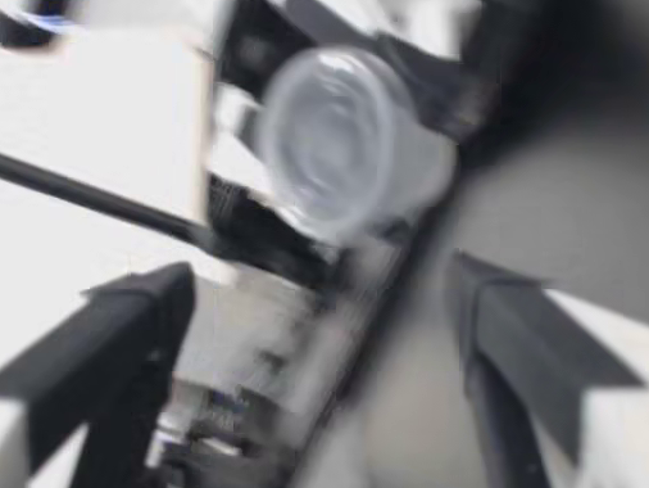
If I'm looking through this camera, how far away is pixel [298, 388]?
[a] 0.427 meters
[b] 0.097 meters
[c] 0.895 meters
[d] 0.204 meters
[c] 0.895 meters
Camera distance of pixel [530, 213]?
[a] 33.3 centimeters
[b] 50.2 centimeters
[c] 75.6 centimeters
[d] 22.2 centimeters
[b] 50.2 centimeters
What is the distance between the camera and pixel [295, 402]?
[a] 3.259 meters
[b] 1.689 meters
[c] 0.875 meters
[c] 0.875 meters
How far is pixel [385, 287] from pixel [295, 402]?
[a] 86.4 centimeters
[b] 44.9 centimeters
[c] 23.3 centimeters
[c] 23.3 centimeters
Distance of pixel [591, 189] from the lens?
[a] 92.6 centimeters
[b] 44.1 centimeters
[b] 44.1 centimeters
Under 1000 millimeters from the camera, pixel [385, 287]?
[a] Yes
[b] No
[a] Yes
